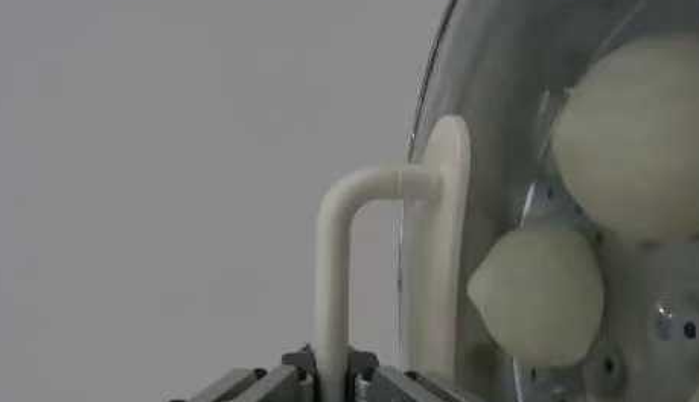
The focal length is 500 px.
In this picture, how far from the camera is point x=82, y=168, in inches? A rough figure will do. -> 19 inches
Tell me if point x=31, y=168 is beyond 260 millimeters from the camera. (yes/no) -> yes
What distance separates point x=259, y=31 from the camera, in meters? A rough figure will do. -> 0.49 meters
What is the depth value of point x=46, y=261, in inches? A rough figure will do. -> 20 inches
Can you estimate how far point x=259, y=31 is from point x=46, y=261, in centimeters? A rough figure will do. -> 33 centimeters
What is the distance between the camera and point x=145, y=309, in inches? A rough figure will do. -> 21 inches
